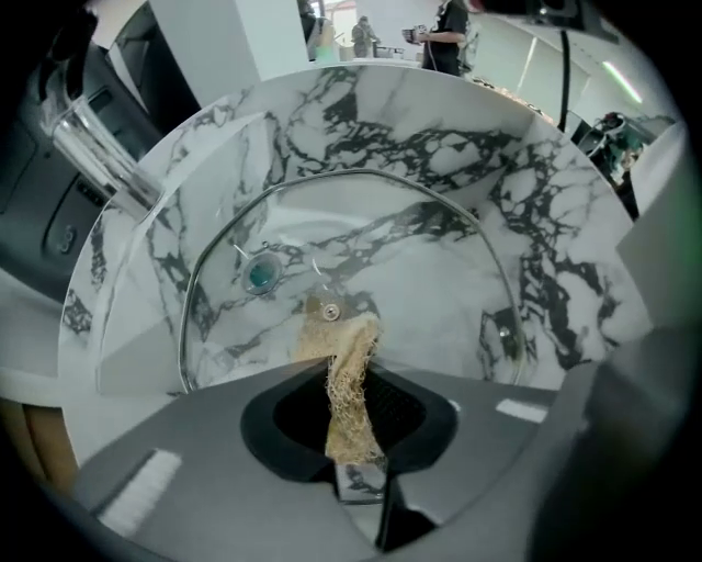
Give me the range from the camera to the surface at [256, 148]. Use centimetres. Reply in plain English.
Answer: In camera coordinates, the surface at [256, 148] has a depth of 17 centimetres.
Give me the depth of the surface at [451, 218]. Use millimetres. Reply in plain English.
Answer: Looking through the camera, the surface at [451, 218] is about 206 millimetres away.
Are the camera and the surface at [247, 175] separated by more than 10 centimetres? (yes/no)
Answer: yes
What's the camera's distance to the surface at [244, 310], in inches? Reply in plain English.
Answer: In camera coordinates, the surface at [244, 310] has a depth of 7 inches.
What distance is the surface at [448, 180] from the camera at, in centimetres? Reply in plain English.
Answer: The surface at [448, 180] lies at roughly 19 centimetres from the camera.
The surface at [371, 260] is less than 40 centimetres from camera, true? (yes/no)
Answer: yes
